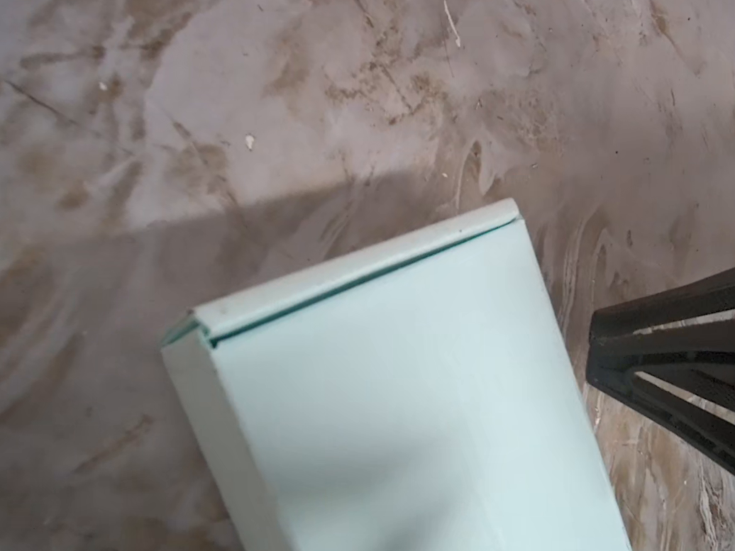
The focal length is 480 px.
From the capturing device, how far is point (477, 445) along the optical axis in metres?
0.12

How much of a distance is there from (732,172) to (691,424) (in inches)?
12.30

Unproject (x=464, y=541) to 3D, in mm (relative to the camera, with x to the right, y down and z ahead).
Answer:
(25, 63, 114)

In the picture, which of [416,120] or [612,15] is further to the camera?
[612,15]

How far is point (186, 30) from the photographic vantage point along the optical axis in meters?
0.15

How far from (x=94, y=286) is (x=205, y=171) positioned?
0.04 meters

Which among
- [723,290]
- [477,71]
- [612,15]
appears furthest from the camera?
[612,15]

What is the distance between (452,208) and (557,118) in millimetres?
96

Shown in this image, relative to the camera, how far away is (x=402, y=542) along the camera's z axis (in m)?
0.10

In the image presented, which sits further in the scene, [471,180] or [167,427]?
[471,180]

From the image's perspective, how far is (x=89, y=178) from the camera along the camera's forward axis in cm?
13.0

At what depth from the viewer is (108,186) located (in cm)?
13.1

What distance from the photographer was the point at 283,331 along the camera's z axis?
102mm

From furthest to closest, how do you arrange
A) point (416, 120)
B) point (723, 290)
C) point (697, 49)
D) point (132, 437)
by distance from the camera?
point (697, 49) → point (416, 120) → point (723, 290) → point (132, 437)

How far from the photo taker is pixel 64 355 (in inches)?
4.68

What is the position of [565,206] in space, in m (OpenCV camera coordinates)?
(0.099, -0.031, 0.231)

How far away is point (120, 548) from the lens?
115 mm

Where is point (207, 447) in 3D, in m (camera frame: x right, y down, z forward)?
(-0.039, 0.041, 0.123)

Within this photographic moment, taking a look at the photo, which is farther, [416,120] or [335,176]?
[416,120]

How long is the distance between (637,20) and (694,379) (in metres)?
0.25

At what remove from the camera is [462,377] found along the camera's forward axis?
0.12 metres

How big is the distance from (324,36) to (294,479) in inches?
5.44

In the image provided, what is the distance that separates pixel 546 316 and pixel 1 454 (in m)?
0.14
